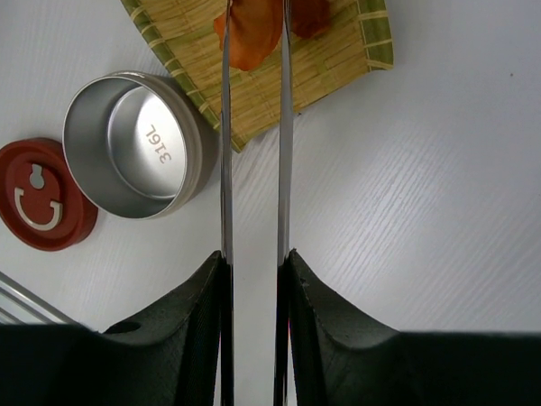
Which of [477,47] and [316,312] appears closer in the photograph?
[316,312]

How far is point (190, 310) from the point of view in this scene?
0.273 feet

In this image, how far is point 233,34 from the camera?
181mm

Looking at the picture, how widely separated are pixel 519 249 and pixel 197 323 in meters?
0.280

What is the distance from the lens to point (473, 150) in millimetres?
257

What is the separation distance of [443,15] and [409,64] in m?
0.035

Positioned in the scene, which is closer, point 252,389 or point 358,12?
point 358,12

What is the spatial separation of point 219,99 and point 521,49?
0.678 feet

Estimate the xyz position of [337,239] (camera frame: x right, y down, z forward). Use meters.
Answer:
(0.057, 0.031, 0.301)

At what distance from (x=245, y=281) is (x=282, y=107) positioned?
0.545 feet

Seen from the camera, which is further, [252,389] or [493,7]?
[252,389]

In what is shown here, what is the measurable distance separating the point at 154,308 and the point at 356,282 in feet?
0.814

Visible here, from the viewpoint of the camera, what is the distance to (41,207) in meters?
0.351

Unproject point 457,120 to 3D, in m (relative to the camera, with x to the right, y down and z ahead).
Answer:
(0.134, -0.059, 0.254)

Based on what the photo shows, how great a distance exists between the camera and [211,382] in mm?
93

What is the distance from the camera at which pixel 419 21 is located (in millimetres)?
243

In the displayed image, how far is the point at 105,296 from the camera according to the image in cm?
38.4

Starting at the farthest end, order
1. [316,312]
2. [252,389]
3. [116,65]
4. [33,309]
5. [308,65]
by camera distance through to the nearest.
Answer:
[33,309] > [252,389] > [116,65] > [308,65] > [316,312]

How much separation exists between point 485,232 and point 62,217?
1.265 ft

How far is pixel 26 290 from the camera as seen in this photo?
413mm

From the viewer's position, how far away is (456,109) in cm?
25.3

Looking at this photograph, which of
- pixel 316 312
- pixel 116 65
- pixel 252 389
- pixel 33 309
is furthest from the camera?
pixel 33 309

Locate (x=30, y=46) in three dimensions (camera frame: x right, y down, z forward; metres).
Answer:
(-0.222, -0.145, 0.322)
